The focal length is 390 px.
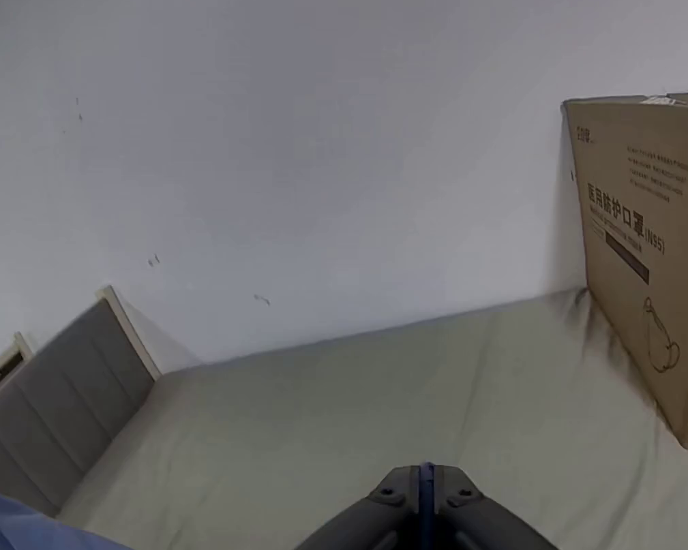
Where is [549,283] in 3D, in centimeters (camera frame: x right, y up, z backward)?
(55.2, -1.5, -94.4)

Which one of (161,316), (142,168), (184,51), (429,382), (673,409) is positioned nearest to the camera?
(673,409)

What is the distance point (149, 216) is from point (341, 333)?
0.70 meters

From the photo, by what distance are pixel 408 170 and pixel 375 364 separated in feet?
1.57

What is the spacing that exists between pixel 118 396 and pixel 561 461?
1.30 meters

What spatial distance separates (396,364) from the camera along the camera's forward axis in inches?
35.05

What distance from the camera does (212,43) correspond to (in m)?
0.89

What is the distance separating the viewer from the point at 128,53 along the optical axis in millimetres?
936

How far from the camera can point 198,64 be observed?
0.92m

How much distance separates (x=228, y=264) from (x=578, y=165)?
97.8 centimetres

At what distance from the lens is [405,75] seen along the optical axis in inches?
32.81

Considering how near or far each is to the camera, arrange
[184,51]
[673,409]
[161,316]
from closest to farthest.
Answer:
1. [673,409]
2. [184,51]
3. [161,316]

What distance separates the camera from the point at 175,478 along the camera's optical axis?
0.78m

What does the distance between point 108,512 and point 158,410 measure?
1.316 ft

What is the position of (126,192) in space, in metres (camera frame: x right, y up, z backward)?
(-0.696, 0.267, -1.115)

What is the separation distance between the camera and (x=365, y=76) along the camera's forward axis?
0.85 metres

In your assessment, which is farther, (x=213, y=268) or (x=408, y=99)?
(x=213, y=268)

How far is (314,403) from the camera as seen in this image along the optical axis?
866 mm

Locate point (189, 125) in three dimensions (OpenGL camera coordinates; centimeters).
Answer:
(-43.7, 41.3, -99.1)

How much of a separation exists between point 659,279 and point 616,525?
1.233 feet

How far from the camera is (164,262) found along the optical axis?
3.880 feet

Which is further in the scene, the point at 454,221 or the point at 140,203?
the point at 140,203

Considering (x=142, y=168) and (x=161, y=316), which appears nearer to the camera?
(x=142, y=168)
